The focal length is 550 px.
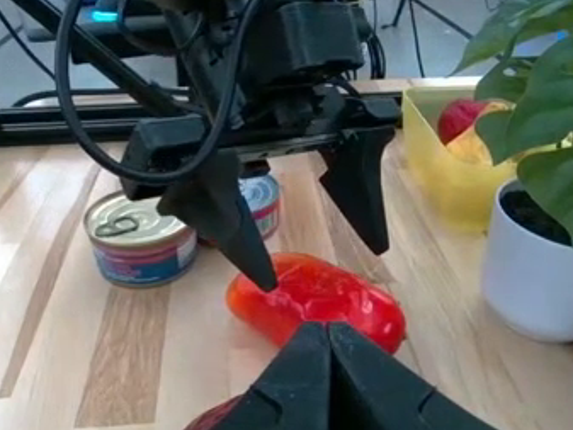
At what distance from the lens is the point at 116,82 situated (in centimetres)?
61.3

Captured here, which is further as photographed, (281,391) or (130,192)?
(130,192)

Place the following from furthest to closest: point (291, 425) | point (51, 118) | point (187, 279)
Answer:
point (51, 118) → point (187, 279) → point (291, 425)

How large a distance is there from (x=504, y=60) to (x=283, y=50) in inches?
4.81

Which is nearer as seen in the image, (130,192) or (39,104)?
(130,192)

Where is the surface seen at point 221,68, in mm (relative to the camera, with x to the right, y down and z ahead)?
(-38, -85, 326)

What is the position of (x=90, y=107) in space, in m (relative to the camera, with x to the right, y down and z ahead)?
(-0.242, -0.132, 0.685)

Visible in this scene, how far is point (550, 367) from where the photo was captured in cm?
34.8

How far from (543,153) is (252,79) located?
0.149 metres

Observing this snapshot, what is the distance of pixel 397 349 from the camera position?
1.076ft

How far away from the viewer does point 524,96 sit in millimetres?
255

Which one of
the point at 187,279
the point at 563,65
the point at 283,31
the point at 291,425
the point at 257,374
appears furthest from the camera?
the point at 187,279

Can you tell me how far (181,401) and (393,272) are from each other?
0.196 metres

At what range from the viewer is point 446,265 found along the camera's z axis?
0.441m

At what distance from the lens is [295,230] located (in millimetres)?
484

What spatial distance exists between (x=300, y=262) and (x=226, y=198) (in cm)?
9.2

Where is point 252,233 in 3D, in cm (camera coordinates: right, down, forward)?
(-1.8, 1.0, 29.4)

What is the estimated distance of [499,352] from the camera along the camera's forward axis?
0.360 metres

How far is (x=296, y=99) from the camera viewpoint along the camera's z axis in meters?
0.318

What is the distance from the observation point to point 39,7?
566mm

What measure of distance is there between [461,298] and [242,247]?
0.196 m

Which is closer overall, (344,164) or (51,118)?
(344,164)

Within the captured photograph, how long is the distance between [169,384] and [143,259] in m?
0.104
